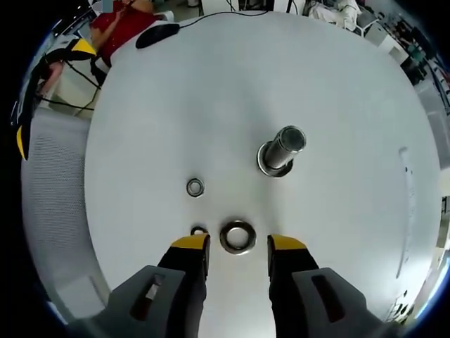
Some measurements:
width of the small washer near (x=195, y=188) in scene (centimetres) = 2
spatial distance the small washer near (x=195, y=188) to the steel upright bolt near (x=281, y=149) (centimetres) = 10
farther target (the steel upright bolt, the small washer near (x=195, y=188)) = small washer
nearer item, the white table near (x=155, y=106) vs the large washer near (x=236, y=236) = large washer
